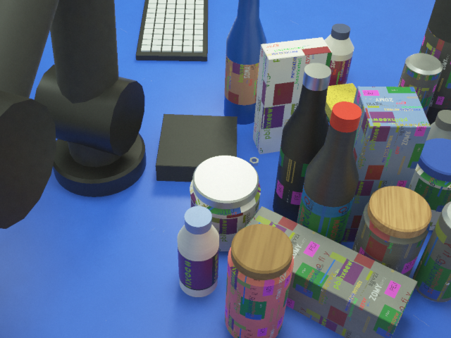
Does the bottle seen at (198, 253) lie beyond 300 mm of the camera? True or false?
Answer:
true
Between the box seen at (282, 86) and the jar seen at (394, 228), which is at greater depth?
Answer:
box
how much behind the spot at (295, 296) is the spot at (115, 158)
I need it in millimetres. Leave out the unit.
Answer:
138
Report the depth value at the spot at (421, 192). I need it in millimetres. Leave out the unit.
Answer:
737
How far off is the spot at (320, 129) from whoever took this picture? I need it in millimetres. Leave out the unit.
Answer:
676
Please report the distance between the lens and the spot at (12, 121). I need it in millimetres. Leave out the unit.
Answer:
416
